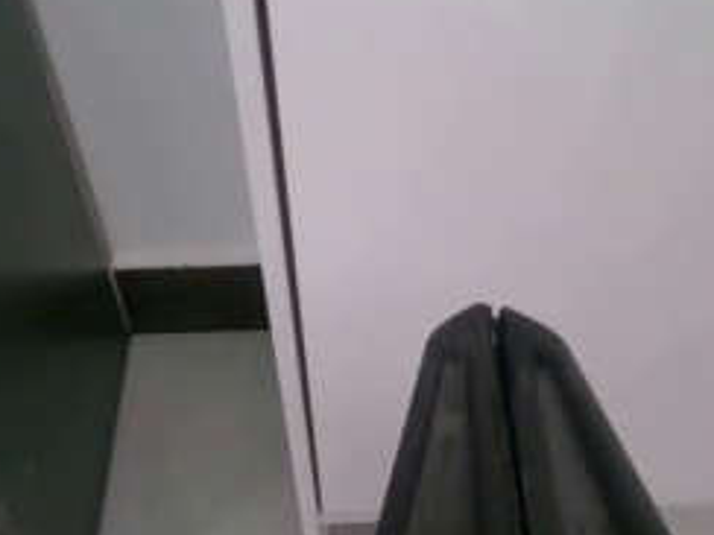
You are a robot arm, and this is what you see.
which farther point (54, 472) or point (206, 361) - point (206, 361)
farther object (point (238, 524) | point (346, 296)) - point (238, 524)
dist point (238, 524) to point (610, 39) - 18.9 inches
